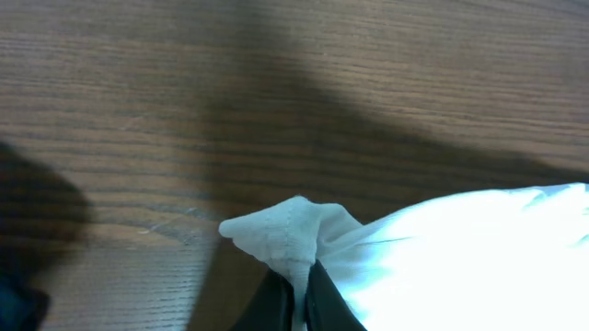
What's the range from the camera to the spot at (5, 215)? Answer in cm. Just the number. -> 18.3
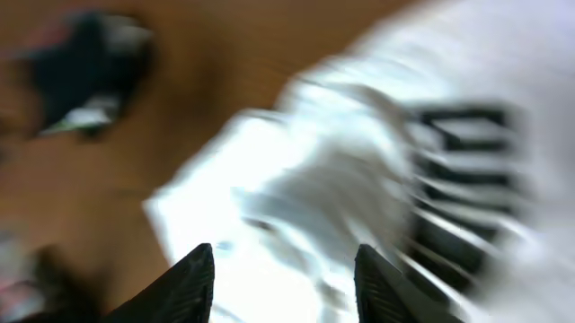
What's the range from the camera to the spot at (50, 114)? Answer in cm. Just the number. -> 48.9
